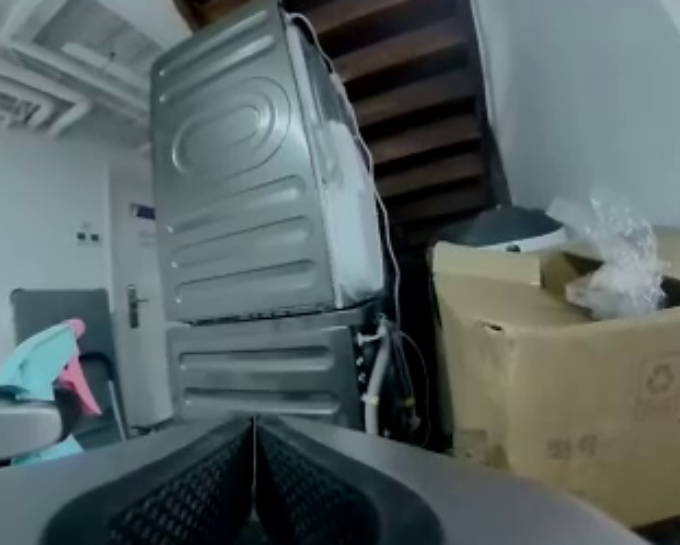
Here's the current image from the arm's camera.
Query: Need to know the nearer one: pixel (103, 511) or pixel (165, 36).
Result: Pixel (103, 511).
Query: Give me the direct distance from pixel (99, 263) to pixel (88, 184). Roughly is fine. Write numbers in words.
Result: Fifty-nine centimetres.
Query: Which has the larger depth value, pixel (99, 270) or pixel (466, 513)?
Result: Pixel (99, 270).
Query: How far is pixel (88, 184) from me, looking through this camera? Roughly is fine. Write numbers in words.
Result: One hundred eighty-seven centimetres.
Query: Say how far pixel (165, 36) is from pixel (466, 513). Roughly is fine. Write numbers in words.
Result: One hundred ninety-eight centimetres.
Query: In this picture, how far from the camera is pixel (99, 263)? Roughly is fine. Write numbers in words.
Result: One hundred ninety-three centimetres.
Query: In this photo, does pixel (423, 219) lie less than 100 centimetres from the point the shot was taken from? True or false?
Result: False.
